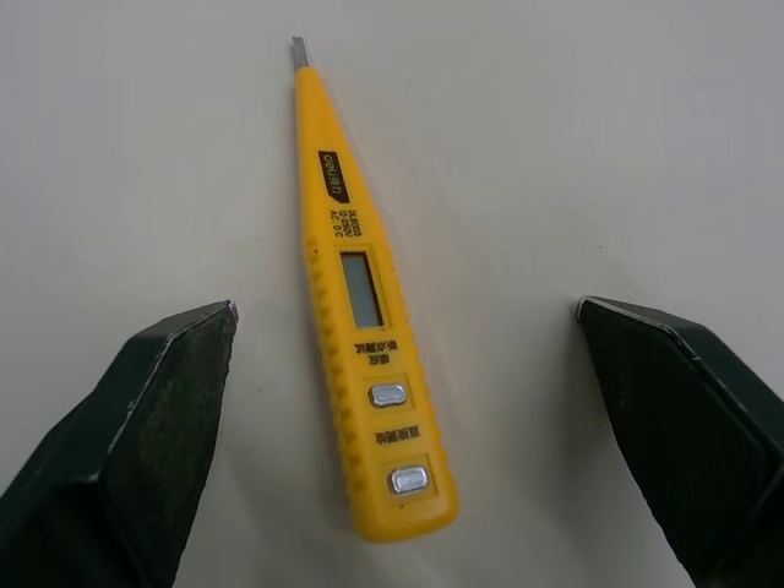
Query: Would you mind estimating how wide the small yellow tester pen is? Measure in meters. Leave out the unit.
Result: 0.017
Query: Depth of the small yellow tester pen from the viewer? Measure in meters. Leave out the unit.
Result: 0.088
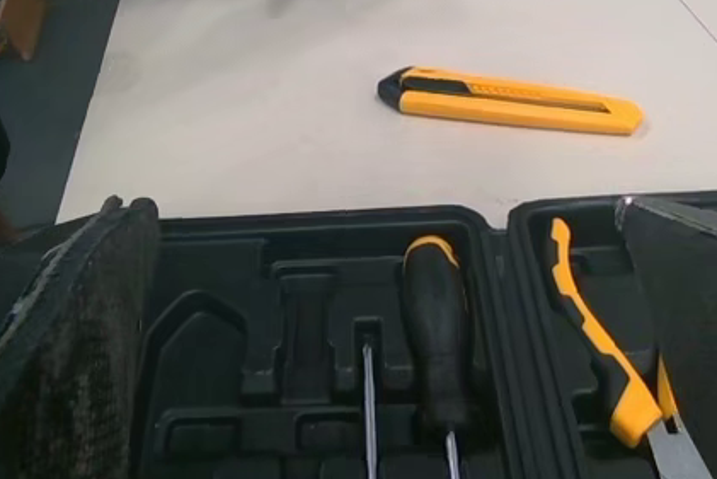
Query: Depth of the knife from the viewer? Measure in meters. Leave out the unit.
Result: 0.374
